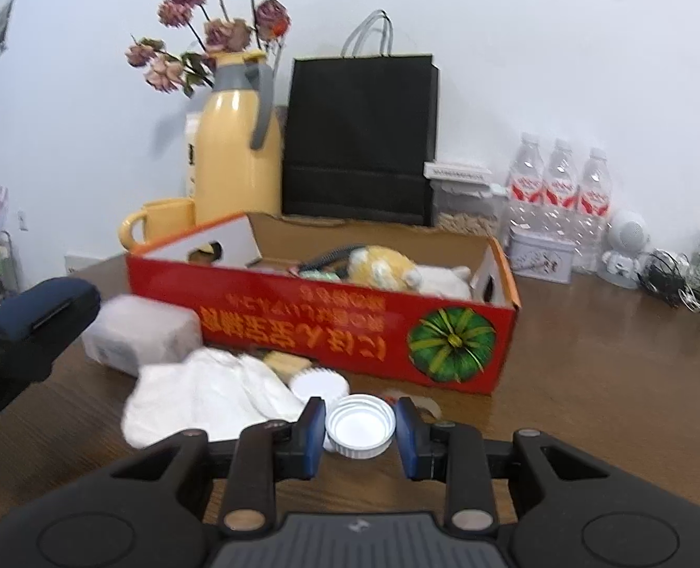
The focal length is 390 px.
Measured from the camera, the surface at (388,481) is 7 in away.
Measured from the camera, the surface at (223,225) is 18 in away.
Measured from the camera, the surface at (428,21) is 23 in away.
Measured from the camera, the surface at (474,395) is 10 in away.
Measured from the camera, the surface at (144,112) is 34 in away.
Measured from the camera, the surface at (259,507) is 2 in away.
